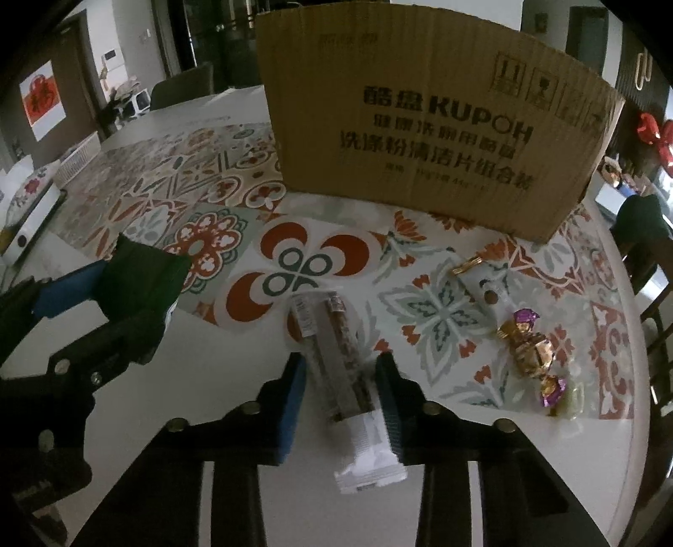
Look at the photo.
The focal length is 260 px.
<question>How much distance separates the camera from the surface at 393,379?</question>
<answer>3.7 inches, roughly.</answer>
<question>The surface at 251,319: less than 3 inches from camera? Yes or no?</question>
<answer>no</answer>
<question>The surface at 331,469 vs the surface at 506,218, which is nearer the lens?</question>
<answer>The surface at 331,469.</answer>
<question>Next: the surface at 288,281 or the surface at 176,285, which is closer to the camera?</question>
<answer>The surface at 176,285, I think.</answer>
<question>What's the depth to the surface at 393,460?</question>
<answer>Its depth is about 3.6 inches.</answer>
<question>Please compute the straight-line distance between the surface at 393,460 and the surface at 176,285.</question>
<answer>Around 4.5 inches, point to point.</answer>
